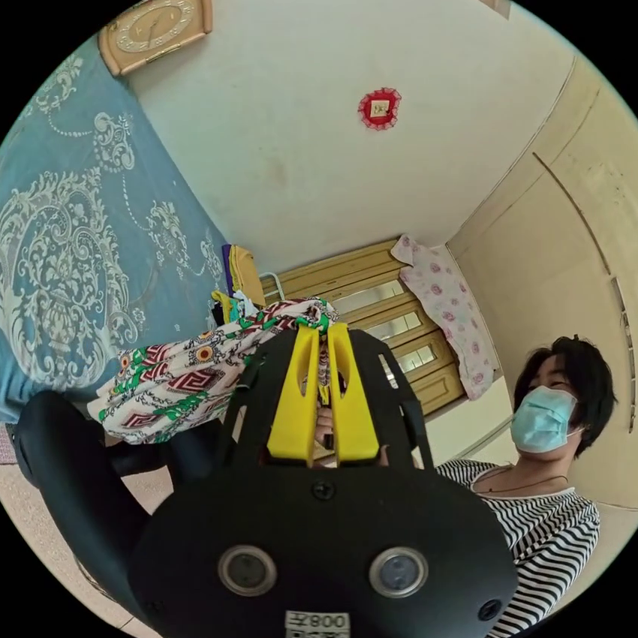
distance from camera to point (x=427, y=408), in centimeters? 211.9cm.
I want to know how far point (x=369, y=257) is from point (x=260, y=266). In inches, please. 52.8in.
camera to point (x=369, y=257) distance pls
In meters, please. 2.575m.
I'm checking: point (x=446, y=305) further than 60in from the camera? Yes.
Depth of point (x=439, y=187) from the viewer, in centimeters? 183.1cm.
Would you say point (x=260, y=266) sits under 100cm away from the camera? No.
